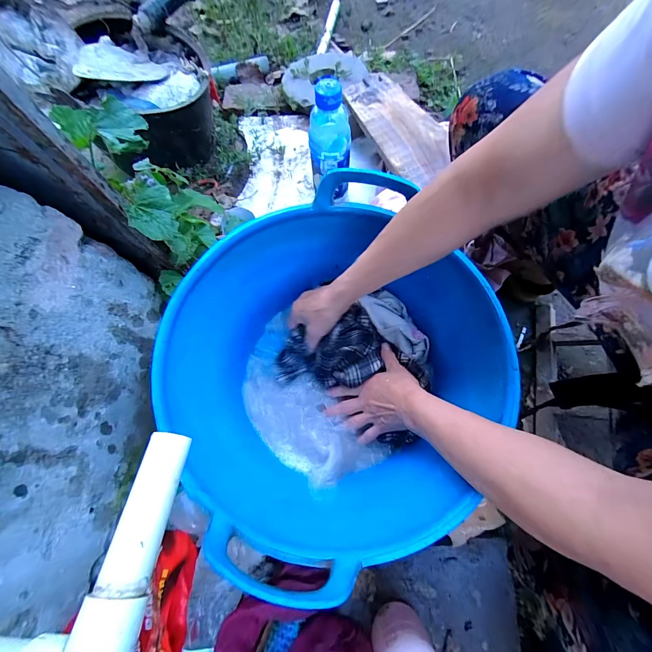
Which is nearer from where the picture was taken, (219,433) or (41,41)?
(219,433)

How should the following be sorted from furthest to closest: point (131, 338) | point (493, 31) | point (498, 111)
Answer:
point (493, 31) → point (131, 338) → point (498, 111)

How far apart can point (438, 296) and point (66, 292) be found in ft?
1.471

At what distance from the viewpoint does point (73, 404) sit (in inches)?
12.55

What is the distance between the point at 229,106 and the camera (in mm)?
741

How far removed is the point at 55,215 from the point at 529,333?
75.5 centimetres

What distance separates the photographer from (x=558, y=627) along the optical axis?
253 mm

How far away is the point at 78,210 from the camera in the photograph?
1.150ft

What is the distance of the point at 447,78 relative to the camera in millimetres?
812

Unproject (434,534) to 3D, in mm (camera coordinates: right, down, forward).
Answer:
(100, 192, 277)

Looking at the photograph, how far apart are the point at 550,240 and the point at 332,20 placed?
1.018m

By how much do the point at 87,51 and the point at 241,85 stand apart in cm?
34.1

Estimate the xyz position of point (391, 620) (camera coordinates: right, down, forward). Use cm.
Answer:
(8.0, 36.2, 36.9)

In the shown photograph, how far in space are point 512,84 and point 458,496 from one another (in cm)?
45.5

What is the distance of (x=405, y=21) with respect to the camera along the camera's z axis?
929mm

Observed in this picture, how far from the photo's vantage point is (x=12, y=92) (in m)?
0.238

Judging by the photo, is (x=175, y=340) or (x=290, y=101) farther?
(x=290, y=101)

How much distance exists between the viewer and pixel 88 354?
33.8 cm

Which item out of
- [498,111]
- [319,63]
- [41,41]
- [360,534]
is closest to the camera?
[360,534]

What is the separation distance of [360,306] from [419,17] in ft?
3.571

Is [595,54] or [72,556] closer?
[595,54]

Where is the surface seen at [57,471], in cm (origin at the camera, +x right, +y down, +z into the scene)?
(-27.0, 14.6, 30.1)

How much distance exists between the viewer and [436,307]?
437 millimetres
